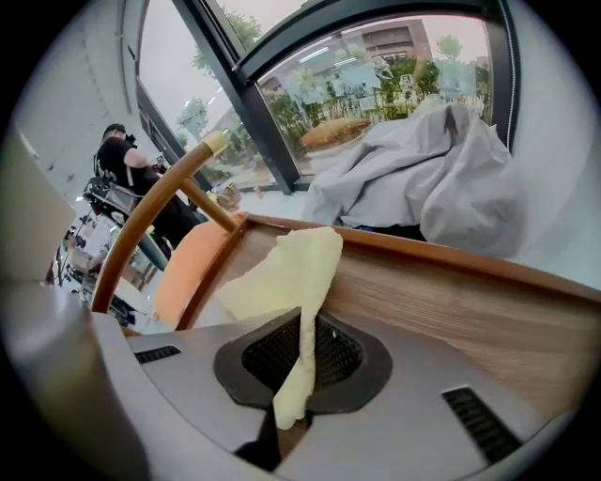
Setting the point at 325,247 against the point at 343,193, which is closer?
the point at 325,247

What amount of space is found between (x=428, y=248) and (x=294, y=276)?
10.6 cm

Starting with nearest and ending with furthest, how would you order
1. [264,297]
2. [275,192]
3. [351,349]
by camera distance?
[351,349], [264,297], [275,192]

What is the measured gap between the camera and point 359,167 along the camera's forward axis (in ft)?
1.21

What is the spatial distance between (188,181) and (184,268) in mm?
458

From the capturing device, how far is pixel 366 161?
1.269 feet

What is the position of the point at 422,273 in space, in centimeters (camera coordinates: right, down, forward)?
(8.6, 2.6, 8.6)

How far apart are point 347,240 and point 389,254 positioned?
35 millimetres

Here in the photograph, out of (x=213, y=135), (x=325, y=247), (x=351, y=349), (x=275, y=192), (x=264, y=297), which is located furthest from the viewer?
(x=275, y=192)

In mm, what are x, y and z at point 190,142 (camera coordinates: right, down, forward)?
(-1438, -1199, 1257)

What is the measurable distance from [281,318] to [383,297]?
7.4 cm

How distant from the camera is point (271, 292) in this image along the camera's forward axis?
12.5 cm

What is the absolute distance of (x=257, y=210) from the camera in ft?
2.88

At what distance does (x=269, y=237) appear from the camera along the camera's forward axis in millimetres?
183

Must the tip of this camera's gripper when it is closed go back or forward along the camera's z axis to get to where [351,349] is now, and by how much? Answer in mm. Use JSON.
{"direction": "back", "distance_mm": 45}

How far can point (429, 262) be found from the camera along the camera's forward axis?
83 millimetres

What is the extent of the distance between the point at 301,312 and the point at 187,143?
224.8 centimetres

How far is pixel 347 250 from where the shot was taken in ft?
0.41

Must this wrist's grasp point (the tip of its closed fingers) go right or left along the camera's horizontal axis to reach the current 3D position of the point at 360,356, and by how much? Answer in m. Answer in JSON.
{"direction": "right", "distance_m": 0.033}

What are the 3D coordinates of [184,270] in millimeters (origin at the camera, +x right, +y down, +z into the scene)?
(-454, 117, 427)

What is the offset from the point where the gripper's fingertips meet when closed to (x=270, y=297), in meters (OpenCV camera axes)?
(-0.026, 0.001, 0.017)

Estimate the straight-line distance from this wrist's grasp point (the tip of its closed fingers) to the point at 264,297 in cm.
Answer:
3.8

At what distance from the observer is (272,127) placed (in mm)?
592

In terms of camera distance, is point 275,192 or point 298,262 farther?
point 275,192

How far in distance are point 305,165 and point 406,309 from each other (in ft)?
3.00

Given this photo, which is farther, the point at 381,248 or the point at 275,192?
the point at 275,192

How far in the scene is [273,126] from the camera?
0.59 metres
